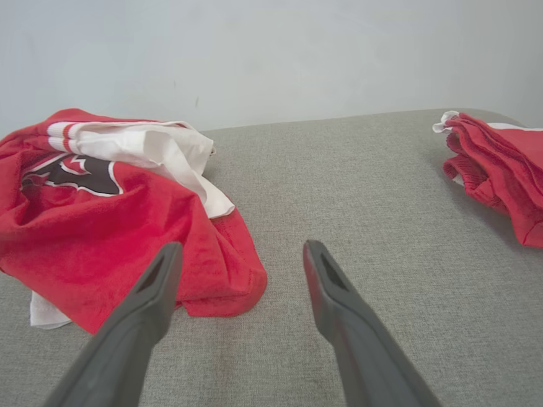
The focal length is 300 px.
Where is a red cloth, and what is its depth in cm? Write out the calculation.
Location: (72, 235)
Edges: (55, 305), (163, 177)
Span in the image = √((163 - 55)² + (305 - 177)²) = 167 px
Actual span ≈ 10.1 cm
Depth = focal length · actual span / span in the image = 300 · 10.1 / 167 = 18.1 cm
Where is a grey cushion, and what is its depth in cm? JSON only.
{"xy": [516, 320], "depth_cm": 17.4}
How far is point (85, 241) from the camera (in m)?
0.19
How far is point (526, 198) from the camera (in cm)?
19.6
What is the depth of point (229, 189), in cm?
29.2
